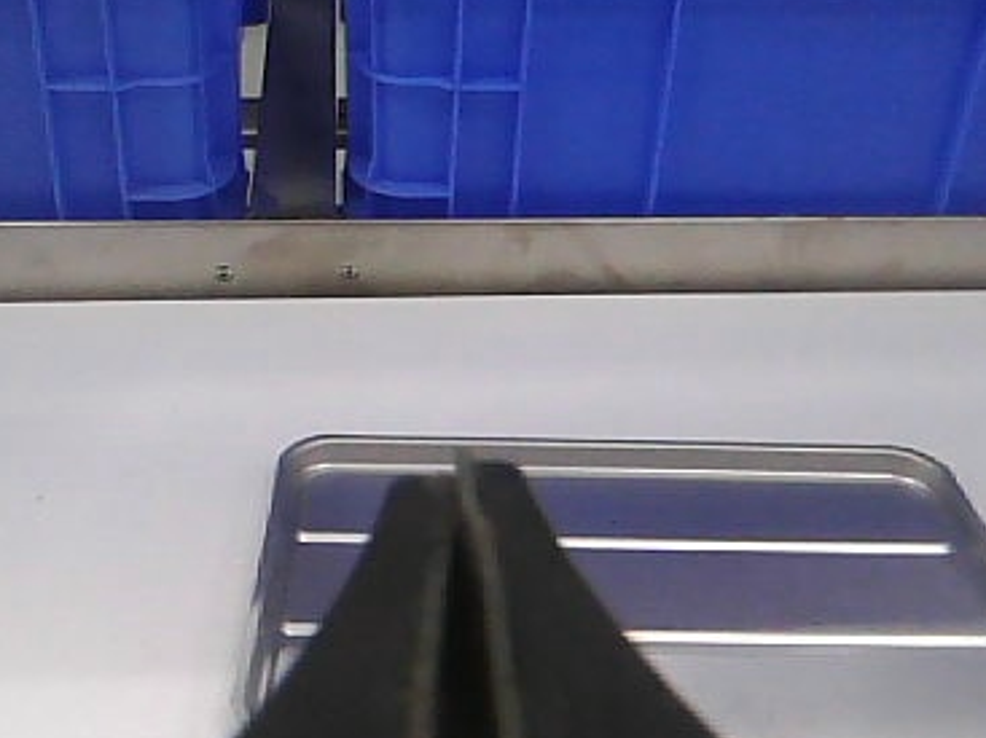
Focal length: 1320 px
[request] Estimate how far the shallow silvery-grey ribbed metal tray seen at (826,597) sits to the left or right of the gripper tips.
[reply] Around 11.8 centimetres right.
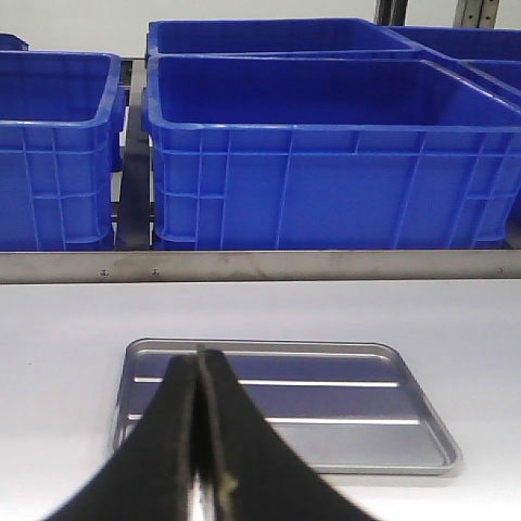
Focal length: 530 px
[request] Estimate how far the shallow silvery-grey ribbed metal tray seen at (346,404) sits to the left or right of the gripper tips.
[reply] Around 11.8 centimetres right.
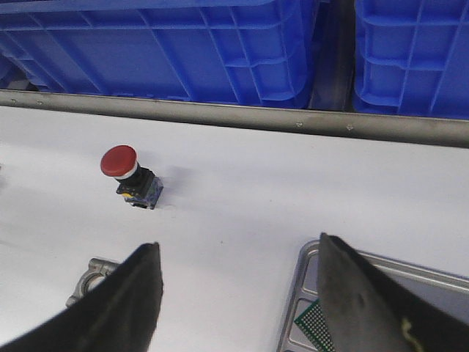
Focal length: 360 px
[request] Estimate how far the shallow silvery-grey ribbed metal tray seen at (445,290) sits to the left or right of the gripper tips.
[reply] Around 17.1 centimetres right.
